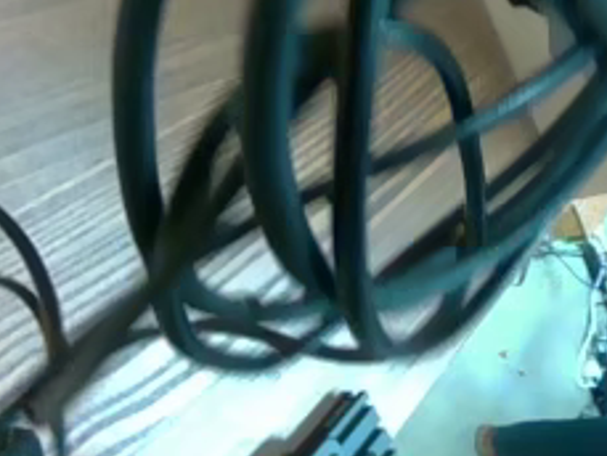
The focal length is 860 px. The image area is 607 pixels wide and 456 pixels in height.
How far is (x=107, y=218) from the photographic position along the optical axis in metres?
0.528

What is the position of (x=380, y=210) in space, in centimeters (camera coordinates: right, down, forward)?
(6.3, -1.4, 68.6)

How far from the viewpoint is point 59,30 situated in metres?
0.524

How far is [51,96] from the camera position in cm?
51.6

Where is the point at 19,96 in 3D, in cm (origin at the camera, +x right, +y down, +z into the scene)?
(-15.2, -7.3, 50.2)

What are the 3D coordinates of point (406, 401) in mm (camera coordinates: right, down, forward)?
(83, 136, 681)

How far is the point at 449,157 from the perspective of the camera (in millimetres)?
765

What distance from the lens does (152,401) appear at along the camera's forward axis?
532mm

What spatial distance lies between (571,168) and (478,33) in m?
0.723

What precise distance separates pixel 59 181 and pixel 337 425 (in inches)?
9.80

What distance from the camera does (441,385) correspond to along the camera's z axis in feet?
6.429

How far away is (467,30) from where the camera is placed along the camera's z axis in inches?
32.12

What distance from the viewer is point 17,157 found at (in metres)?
0.496

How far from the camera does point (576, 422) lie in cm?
185.0
